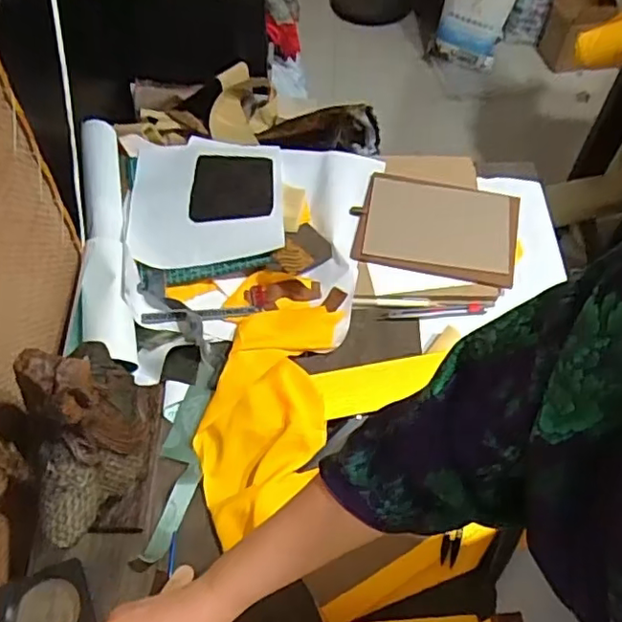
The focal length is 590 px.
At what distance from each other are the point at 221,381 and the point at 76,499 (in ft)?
0.76

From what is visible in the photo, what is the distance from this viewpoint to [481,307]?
0.85 metres

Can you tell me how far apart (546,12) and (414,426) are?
2341 millimetres

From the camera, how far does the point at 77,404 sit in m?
0.57

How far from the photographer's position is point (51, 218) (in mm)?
752

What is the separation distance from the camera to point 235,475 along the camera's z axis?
0.68 m

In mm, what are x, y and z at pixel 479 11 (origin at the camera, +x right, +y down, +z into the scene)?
(569, -965, 2198)

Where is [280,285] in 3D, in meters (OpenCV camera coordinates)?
(-0.043, -0.024, 0.860)

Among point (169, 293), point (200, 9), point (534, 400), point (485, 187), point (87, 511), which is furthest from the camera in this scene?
point (200, 9)

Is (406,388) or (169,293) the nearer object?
(406,388)

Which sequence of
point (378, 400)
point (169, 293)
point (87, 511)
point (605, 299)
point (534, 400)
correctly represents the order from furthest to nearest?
point (169, 293), point (378, 400), point (87, 511), point (534, 400), point (605, 299)

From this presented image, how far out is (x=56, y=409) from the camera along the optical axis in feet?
1.79

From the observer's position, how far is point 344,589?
0.60m

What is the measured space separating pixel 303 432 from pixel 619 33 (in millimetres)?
1010

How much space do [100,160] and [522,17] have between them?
1.89 meters

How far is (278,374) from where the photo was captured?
2.420 ft

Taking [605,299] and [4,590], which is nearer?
[605,299]

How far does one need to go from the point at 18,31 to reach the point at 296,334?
84.2 cm

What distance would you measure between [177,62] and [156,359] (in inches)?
31.85

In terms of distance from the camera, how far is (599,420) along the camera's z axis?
1.025 feet

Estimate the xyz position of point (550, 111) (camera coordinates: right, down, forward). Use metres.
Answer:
(0.838, -0.658, 2.218)

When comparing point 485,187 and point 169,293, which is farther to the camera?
point 485,187

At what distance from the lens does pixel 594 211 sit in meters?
1.73
